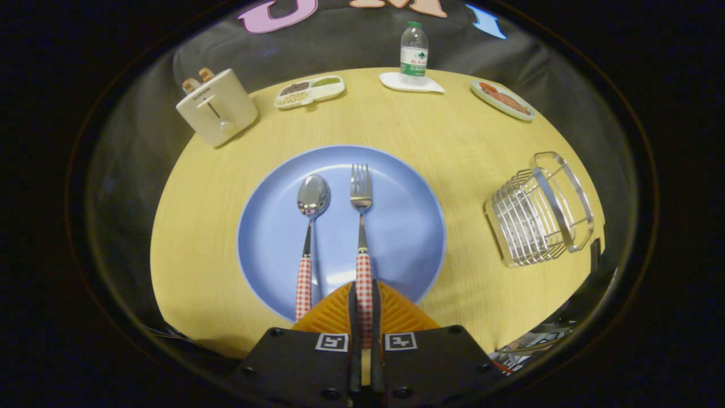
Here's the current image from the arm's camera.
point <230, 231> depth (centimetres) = 20
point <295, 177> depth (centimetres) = 21
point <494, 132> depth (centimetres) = 26
